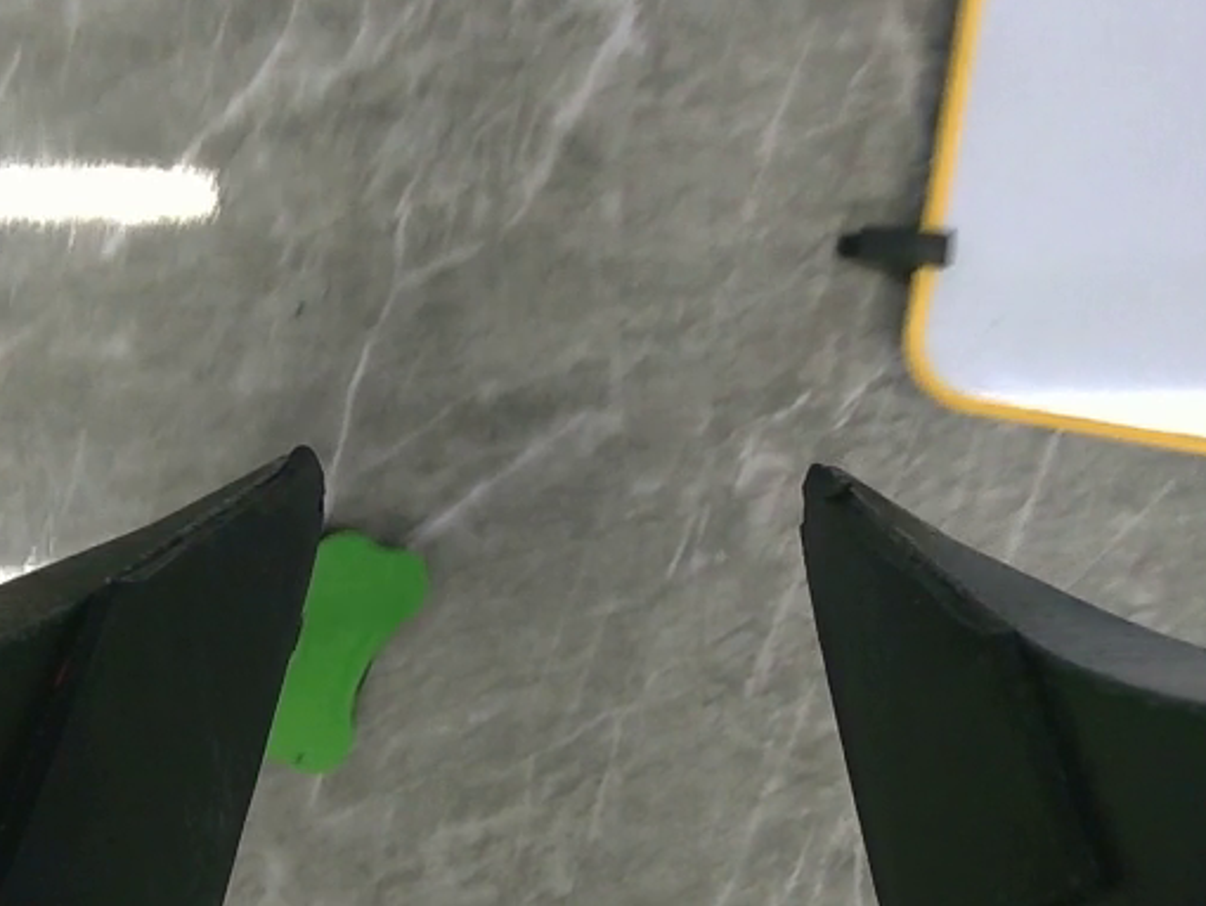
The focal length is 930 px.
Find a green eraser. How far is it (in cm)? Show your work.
Location: (370, 585)
Edges: (306, 769), (380, 544)
Span in the image = √((380 - 306)² + (769 - 544)²) = 237 px
True span ≈ 7.3 cm
Distance from the camera = focal length × true span / span in the image = 930 × 7.3 / 237 = 28.6 cm
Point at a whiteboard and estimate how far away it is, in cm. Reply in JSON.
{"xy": [1143, 188], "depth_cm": 29.5}
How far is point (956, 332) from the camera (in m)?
0.325
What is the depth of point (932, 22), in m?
0.356
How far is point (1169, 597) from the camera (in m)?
0.446
